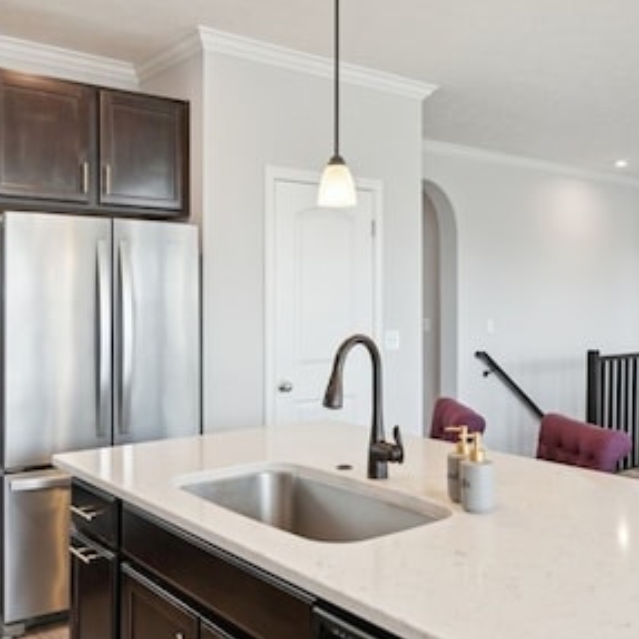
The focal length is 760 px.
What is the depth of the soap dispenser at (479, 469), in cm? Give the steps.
Endpoints: (477, 434), (477, 513)
Actual size ≈ 19.0 cm
Size in pixels = 513 - 434 = 79 px
Depth = focal length · actual size / size in pixels = 760 · 19.0 / 79 = 182.8 cm
